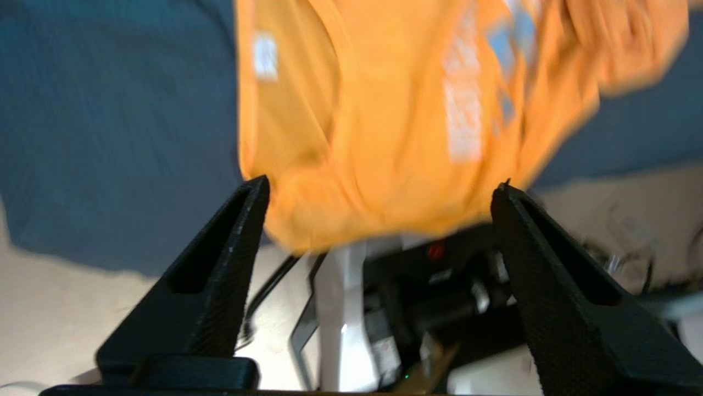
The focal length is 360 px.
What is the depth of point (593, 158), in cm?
32.2
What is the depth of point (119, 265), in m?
0.27
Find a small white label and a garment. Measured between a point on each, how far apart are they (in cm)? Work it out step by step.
Small white label: at (264, 43), depth ≈ 23.7 cm
Garment: at (416, 99), depth ≈ 26.5 cm
Offset across the image ≈ 11.0 cm
Depth offset = 26.5 − 23.7 = 2.8 cm
Total distance = √(offset across the image² + depth offset²) = √(11.0² + 2.8²) = 11.4 cm
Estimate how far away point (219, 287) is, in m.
0.08
